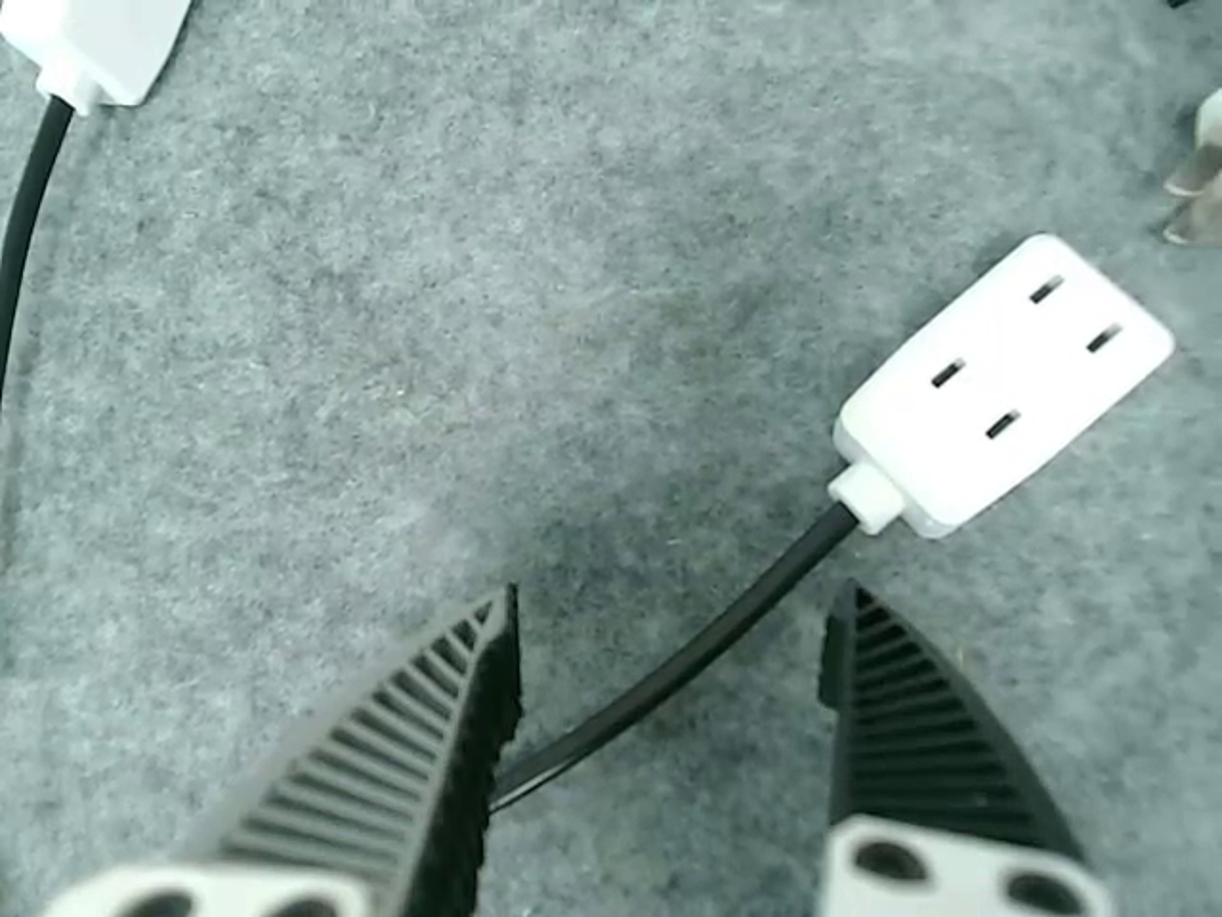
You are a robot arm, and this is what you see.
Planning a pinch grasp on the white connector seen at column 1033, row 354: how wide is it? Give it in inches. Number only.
1.2
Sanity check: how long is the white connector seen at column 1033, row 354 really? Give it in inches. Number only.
2.2
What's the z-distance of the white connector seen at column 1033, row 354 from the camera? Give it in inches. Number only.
5.7
